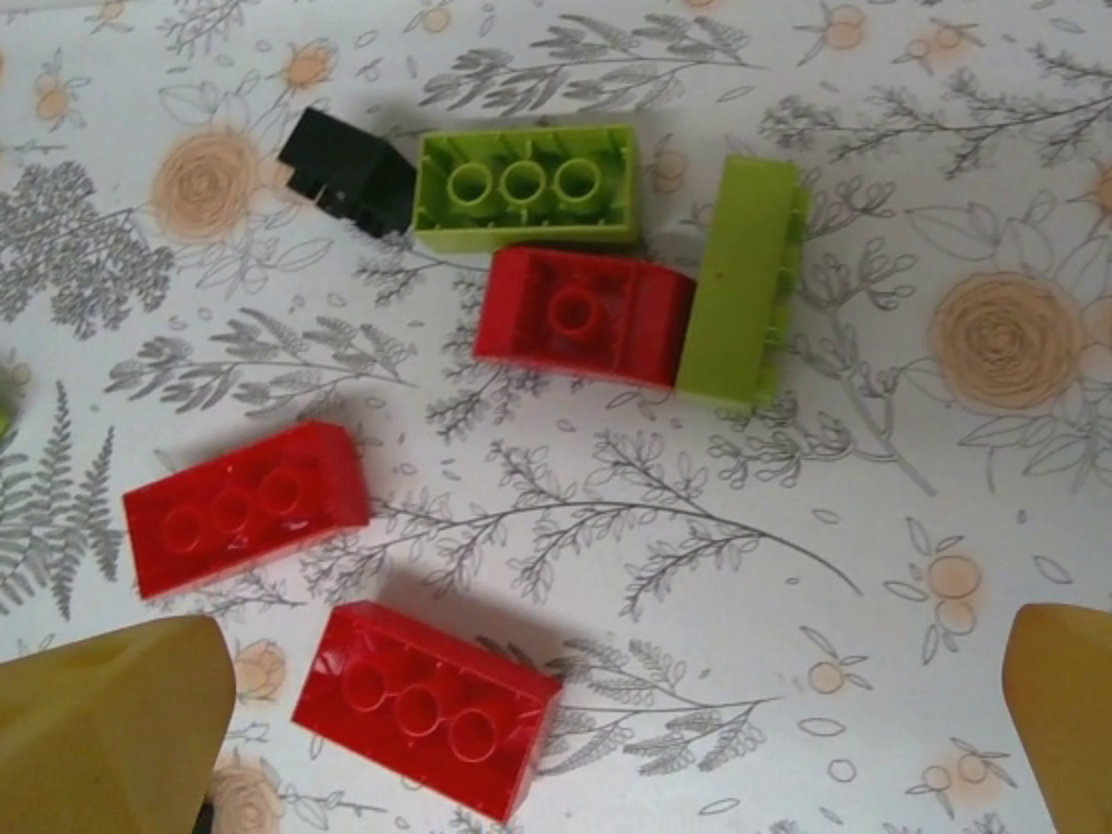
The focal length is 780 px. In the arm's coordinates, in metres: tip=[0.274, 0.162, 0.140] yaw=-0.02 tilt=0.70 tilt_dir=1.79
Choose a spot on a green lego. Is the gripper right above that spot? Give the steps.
Green lego: at (495, 189)
Spot straight below the gripper: (706, 590)
Offset right in the picture ≈ -0.054 m
Offset up in the picture ≈ 0.113 m
Picture right, in the arm's axes = (cos(yaw), sin(yaw)) = (cos(-0.02), sin(-0.02)) = (1.000, -0.020)
Picture up, in the arm's axes = (-sin(yaw), cos(yaw)) = (0.020, 1.000)
Move = offset right * picture right + offset up * picture up = -0.054 * (1.000, -0.020) + 0.113 * (0.020, 1.000) = (-0.052, 0.114) m
Goal = tip + move = (0.274, 0.162) + (-0.052, 0.114) = (0.222, 0.276) m
Distance to move = sqrt((-0.052)^2 + 0.114^2) = 0.125 m
Lined up (within 0.02 m)? 0.125 >= 0.02, so no
